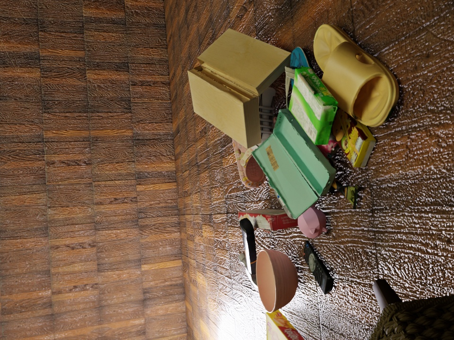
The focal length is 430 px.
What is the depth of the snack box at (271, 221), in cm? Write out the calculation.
Opposite edges: (238, 219), (297, 220)
True span ~ 15.3 cm
Span in pixels = sqrt((297 - 238)**2 + (220 - 219)**2) = 59 px
Distance from the camera = focal length * true span / span in pixels = 430 * 15.3 / 59 = 111.5 cm
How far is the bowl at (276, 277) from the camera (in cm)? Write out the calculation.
Opposite edges: (264, 249), (278, 309)
True span ~ 15.2 cm
Span in pixels = sqrt((278 - 264)**2 + (309 - 249)**2) = 62 px
Distance from the camera = focal length * true span / span in pixels = 430 * 15.2 / 62 = 105.4 cm
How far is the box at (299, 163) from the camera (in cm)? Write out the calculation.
Opposite edges: (275, 122), (328, 190)
True span ~ 17.0 cm
Span in pixels = sqrt((328 - 275)**2 + (190 - 122)**2) = 86 px
Distance from the camera = focal length * true span / span in pixels = 430 * 17.0 / 86 = 85.0 cm
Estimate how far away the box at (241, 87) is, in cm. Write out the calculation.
Opposite edges: (253, 37), (218, 128)
True span ~ 24.0 cm
Span in pixels = sqrt((253 - 218)**2 + (128 - 37)**2) = 97 px
Distance from the camera = focal length * true span / span in pixels = 430 * 24.0 / 97 = 106.4 cm
